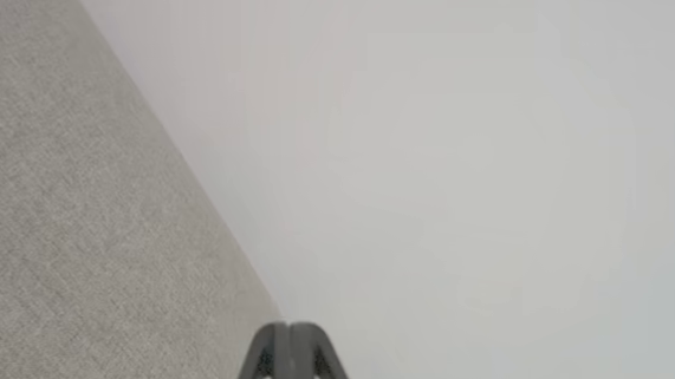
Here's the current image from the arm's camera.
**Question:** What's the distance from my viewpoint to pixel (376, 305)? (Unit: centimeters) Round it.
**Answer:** roughly 69 cm

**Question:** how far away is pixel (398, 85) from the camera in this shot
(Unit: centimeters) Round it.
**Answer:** roughly 58 cm

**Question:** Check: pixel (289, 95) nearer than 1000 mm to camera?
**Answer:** yes

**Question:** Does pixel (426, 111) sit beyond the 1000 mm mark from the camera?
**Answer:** no

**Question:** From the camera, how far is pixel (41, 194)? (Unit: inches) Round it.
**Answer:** roughly 10 in

